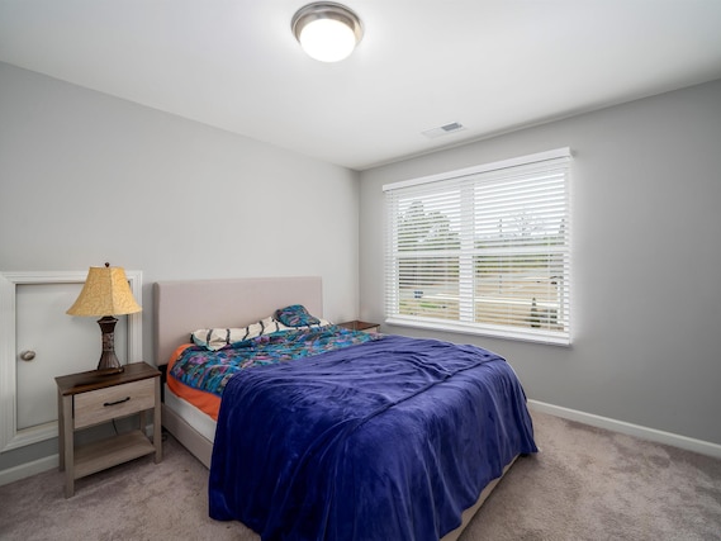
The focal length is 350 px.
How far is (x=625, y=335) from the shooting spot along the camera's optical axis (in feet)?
8.98

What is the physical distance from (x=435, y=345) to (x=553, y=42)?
205 centimetres

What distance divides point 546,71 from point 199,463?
11.2ft

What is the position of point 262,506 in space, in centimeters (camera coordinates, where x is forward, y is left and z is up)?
(157, 45, -107)

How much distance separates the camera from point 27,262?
213 cm

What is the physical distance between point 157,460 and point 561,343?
3.18 m

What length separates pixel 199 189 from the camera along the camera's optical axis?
2.96 meters

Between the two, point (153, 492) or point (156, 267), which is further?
point (156, 267)

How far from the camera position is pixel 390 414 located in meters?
1.46

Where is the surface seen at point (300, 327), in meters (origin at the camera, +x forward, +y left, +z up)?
(3.19, 0.55, -0.53)

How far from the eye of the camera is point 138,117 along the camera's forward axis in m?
2.61

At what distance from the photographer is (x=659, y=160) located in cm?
260

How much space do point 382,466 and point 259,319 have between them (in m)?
2.31

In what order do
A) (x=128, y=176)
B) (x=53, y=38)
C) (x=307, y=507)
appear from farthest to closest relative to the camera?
(x=128, y=176) → (x=53, y=38) → (x=307, y=507)

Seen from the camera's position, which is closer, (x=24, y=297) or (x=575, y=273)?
(x=24, y=297)

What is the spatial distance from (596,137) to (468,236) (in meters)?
1.30

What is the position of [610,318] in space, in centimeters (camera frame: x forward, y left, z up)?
(280, -197, -38)

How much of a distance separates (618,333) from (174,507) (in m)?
3.24

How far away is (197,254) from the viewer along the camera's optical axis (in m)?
2.94

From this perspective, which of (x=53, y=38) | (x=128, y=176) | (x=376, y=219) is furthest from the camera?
(x=376, y=219)

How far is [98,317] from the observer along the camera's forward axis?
241 centimetres

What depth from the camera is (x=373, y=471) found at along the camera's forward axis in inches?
48.5
